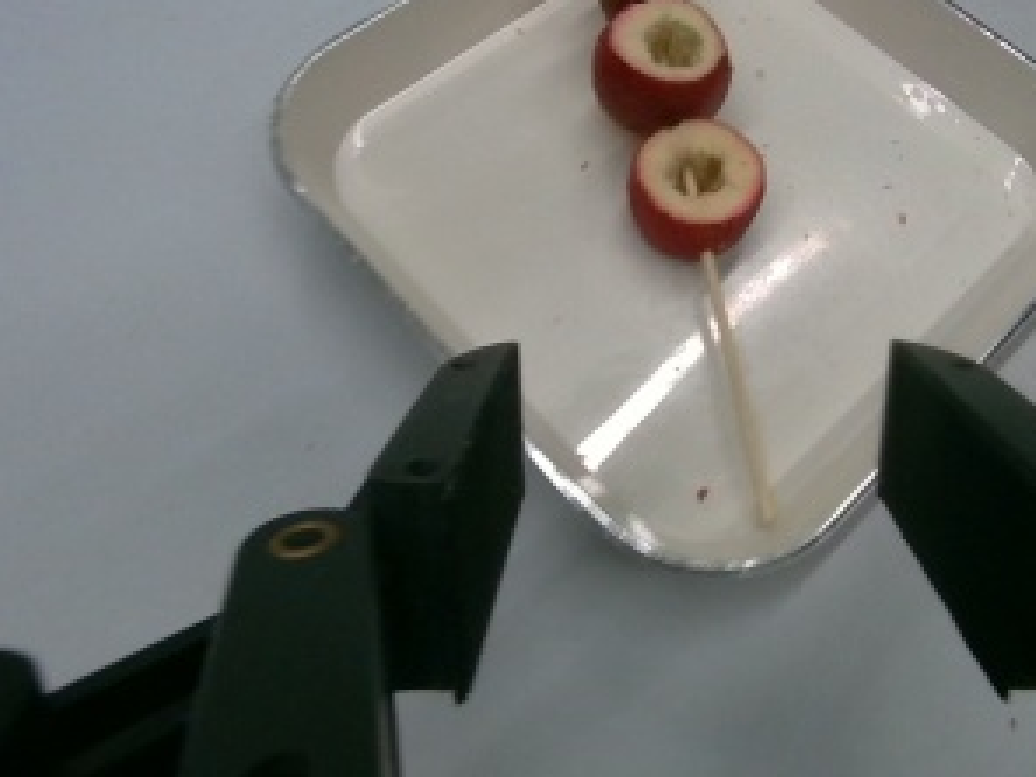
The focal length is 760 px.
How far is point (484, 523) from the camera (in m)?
0.08
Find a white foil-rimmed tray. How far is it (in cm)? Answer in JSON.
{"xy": [946, 173], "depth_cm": 18.6}
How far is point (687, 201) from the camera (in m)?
0.16
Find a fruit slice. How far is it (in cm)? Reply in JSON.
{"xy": [663, 57], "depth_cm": 17.2}
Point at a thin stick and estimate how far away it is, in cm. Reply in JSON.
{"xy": [708, 260], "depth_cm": 16.5}
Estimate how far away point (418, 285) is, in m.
0.17
